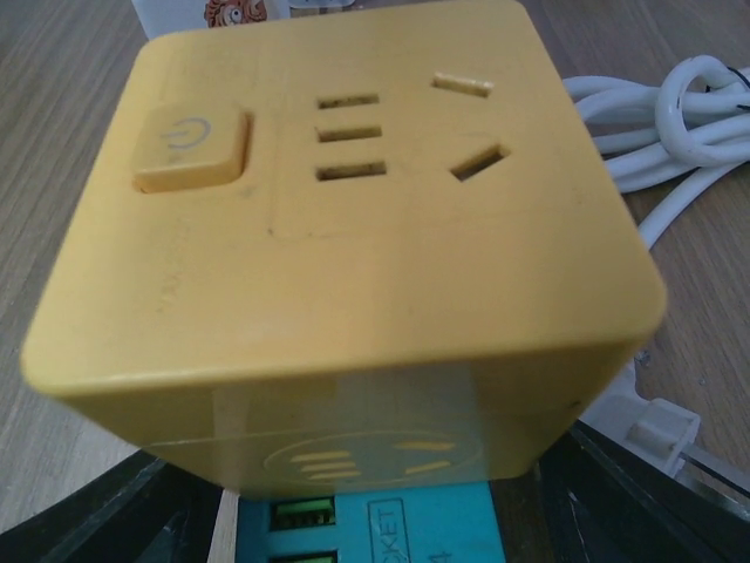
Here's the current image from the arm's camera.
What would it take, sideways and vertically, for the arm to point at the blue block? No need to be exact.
9 millimetres to the right and 4 millimetres down

